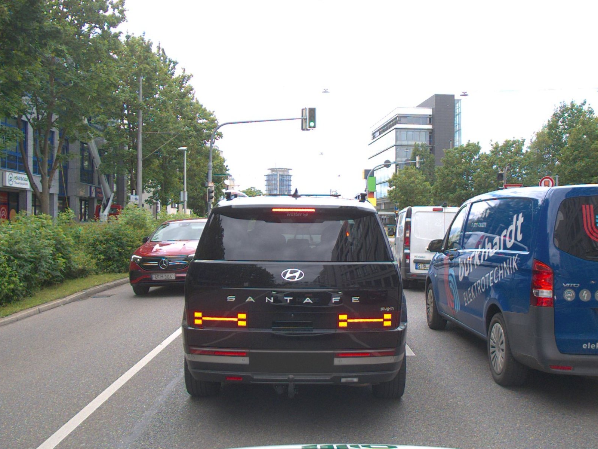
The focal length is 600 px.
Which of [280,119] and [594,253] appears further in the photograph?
[280,119]

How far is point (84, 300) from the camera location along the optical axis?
42.7 feet

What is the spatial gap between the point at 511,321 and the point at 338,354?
6.73 feet

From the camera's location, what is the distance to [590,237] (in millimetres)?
4877

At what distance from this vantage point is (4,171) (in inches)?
1246

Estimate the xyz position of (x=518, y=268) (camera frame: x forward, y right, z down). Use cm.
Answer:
(547, 201, 38)

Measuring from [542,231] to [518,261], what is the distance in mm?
429

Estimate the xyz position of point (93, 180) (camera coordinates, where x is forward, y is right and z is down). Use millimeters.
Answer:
(45796, -15398, -3113)

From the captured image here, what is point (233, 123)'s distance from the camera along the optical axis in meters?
28.4

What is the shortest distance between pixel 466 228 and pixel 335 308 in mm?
3725

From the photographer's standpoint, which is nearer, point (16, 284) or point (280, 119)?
point (16, 284)

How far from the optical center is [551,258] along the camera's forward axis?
495cm

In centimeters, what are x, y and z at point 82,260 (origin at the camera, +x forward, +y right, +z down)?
(1517, -538, 85)

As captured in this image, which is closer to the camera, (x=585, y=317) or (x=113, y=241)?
(x=585, y=317)

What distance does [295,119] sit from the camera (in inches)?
1091

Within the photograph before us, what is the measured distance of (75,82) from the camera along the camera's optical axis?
83.0ft

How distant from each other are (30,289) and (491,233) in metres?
9.73

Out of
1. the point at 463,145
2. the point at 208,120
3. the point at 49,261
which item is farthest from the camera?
the point at 463,145

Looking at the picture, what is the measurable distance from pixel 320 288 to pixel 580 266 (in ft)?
7.33

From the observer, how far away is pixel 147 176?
43.3 metres

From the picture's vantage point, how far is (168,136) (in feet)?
139

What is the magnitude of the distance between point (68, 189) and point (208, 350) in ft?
133

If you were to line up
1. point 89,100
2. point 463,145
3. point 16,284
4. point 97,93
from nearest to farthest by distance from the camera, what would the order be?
point 16,284 < point 97,93 < point 89,100 < point 463,145
